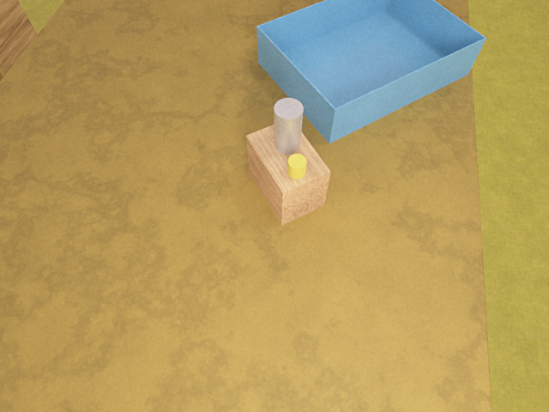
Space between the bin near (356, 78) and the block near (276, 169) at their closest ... 6.2 centimetres
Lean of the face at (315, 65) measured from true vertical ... 90°
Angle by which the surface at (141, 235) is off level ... 0°
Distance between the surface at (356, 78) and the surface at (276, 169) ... 28.5 centimetres
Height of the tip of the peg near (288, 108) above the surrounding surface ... 6.1 centimetres
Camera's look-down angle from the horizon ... 59°
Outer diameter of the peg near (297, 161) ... 2.1 centimetres
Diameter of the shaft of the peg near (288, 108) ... 3.2 centimetres
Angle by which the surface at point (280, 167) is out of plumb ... 90°
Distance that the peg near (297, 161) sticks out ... 2.1 centimetres
